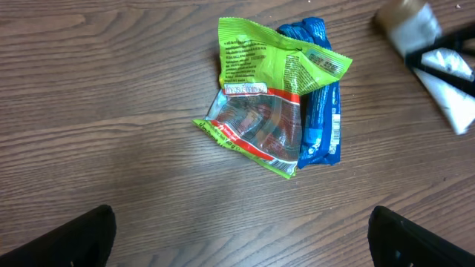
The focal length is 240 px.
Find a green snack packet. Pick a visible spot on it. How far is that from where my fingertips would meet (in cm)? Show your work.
Where the fingertips would meet: pixel (236, 219), depth ≈ 9.5 cm
Green snack packet: pixel (277, 67), depth ≈ 24.6 cm
Forward = object depth - fingertip depth = 24.6 - 9.5 = 15.1 cm
Right of the fingertips ≈ 4.1 cm
Down from the fingertips ≈ -10.3 cm
Straight-line distance = √(forward² + right² + down²) = √(15.1² + 4.1² + (-10.3)²) = 18.7 cm
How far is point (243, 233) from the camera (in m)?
0.29
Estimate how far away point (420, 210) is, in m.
0.34
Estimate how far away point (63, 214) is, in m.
0.26
